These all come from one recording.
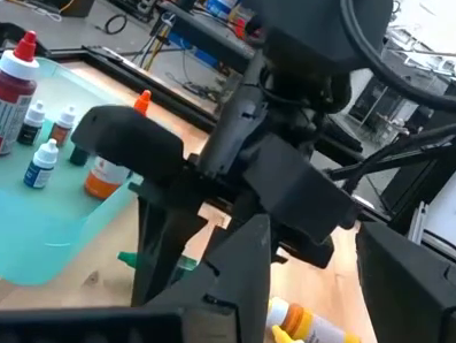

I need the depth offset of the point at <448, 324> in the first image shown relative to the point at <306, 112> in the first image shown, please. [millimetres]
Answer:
-162 mm
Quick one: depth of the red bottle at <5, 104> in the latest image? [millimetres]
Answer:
378 mm
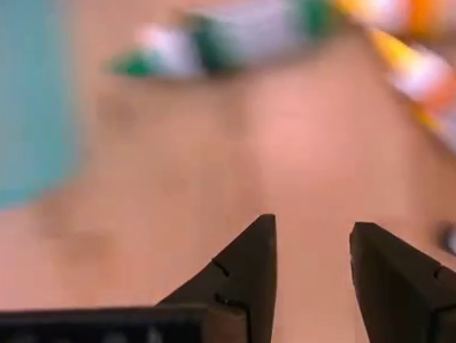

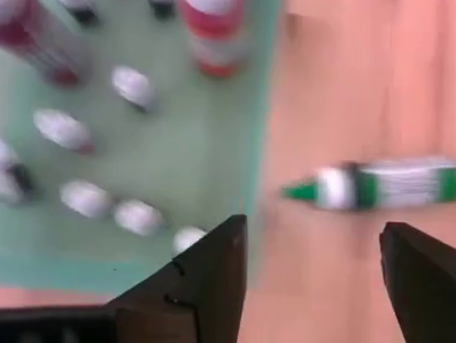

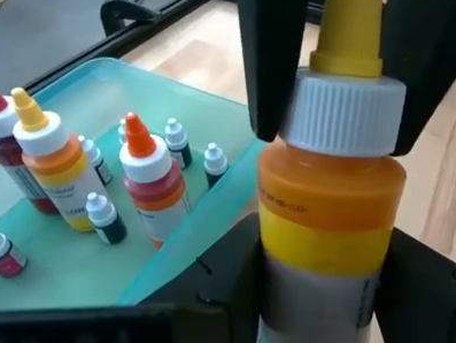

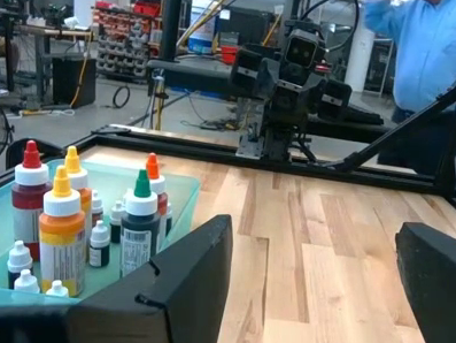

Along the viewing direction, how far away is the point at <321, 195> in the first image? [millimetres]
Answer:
179 mm
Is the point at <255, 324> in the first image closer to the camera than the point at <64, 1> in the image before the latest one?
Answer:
yes
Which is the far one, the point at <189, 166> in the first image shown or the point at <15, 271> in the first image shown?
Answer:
the point at <15, 271> in the first image shown
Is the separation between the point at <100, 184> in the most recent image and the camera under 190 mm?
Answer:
no
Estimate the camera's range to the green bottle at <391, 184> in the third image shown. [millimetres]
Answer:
224 mm
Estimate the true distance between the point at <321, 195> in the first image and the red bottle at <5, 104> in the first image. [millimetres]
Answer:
328 mm
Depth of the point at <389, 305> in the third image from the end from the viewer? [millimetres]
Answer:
247 mm
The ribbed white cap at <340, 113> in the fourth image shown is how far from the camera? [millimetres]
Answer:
68 mm
